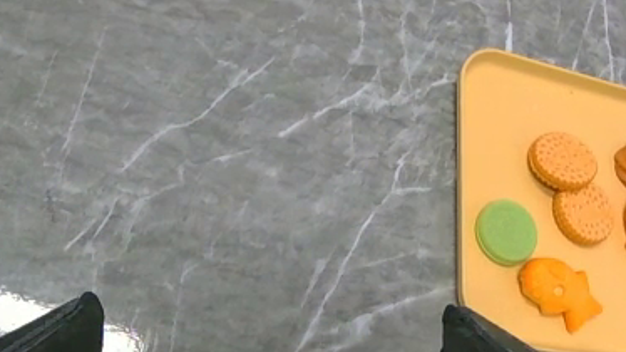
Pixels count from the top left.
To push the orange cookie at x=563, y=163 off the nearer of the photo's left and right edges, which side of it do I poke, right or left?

Left.

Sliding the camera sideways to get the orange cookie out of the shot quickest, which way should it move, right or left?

Left.

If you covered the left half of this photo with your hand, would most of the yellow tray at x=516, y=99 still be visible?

Yes.

